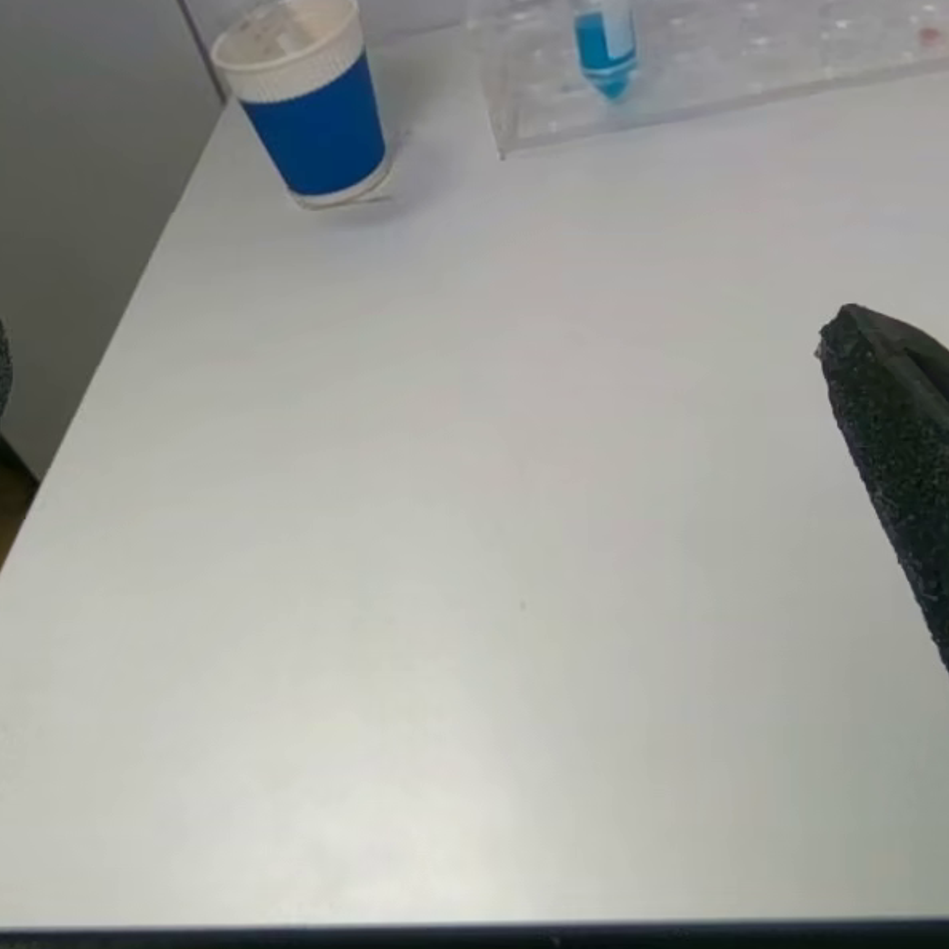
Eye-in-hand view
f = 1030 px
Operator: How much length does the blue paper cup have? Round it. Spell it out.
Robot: twelve centimetres
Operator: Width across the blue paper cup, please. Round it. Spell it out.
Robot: seven centimetres
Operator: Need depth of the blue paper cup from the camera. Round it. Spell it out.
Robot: fifty-four centimetres
